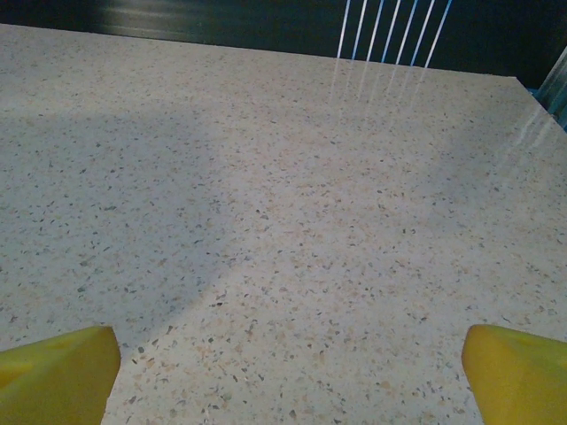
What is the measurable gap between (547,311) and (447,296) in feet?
0.194

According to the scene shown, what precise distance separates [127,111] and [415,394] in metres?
0.305

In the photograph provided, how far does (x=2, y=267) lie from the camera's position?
190mm

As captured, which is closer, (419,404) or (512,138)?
(419,404)

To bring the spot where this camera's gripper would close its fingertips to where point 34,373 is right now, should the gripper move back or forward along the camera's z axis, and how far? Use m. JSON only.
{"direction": "back", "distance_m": 0.026}

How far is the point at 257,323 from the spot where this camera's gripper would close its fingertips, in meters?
0.092

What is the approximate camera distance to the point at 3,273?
18.8 cm

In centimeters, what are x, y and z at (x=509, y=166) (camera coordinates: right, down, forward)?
(19.6, -4.4, 29.9)

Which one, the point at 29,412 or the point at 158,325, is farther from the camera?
the point at 158,325

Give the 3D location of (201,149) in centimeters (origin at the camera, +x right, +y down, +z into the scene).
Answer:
(-6.7, -5.4, 27.8)

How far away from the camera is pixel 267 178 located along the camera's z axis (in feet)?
0.852

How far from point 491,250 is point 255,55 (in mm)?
330

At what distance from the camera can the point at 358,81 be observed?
0.386 m

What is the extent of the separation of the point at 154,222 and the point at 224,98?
0.545ft

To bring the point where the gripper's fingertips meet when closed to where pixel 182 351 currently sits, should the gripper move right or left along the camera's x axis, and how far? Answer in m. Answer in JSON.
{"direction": "left", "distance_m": 0.051}

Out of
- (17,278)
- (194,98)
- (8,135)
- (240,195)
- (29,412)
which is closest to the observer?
(29,412)

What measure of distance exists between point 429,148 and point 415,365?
20.1 cm

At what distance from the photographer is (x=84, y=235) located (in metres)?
0.210

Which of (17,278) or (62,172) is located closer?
(17,278)

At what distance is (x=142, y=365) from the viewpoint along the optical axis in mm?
161

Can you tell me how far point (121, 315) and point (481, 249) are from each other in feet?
0.732

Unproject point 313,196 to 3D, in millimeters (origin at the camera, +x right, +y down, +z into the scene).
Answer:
(20, -14, 251)

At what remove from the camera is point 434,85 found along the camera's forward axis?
15.65 inches

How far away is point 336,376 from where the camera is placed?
0.542ft

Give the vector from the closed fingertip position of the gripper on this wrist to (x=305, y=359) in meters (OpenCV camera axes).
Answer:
(0.009, 0.036, 0.077)

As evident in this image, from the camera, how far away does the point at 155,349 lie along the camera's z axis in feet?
0.548

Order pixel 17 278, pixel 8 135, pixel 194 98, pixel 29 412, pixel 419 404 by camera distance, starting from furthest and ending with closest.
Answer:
pixel 194 98
pixel 8 135
pixel 17 278
pixel 419 404
pixel 29 412
